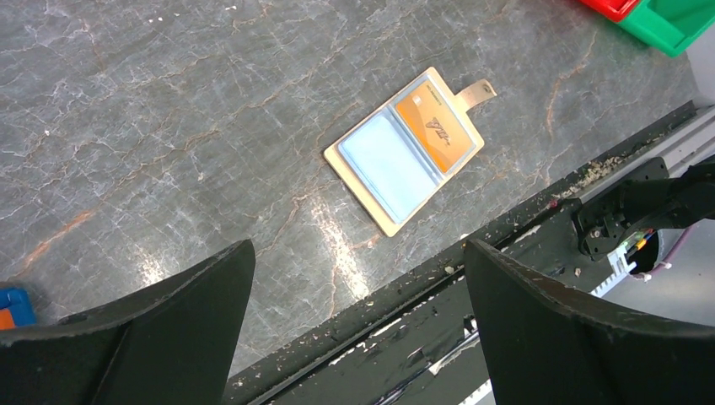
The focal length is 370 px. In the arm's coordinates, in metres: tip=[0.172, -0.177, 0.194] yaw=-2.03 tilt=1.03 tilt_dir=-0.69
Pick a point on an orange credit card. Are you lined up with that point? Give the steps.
Orange credit card: pixel (423, 109)
Spot straight below the gripper: (285, 245)
Offset right in the picture ≈ 0.135 m
Offset up in the picture ≈ 0.136 m
Picture right, in the arm's axes = (cos(yaw), sin(yaw)) = (cos(-2.03), sin(-2.03)) = (-0.443, -0.896)
Picture up, in the arm's axes = (-sin(yaw), cos(yaw)) = (0.896, -0.443)
Move = offset right * picture right + offset up * picture up = 0.135 * (-0.443, -0.896) + 0.136 * (0.896, -0.443) = (0.062, -0.181) m
New position = tip + move = (0.172, -0.177) + (0.062, -0.181) = (0.234, -0.358) m
Length of the move = sqrt(0.062^2 + (-0.181)^2) = 0.191 m
Lined up (within 0.02 m)? 0.191 >= 0.02, so no
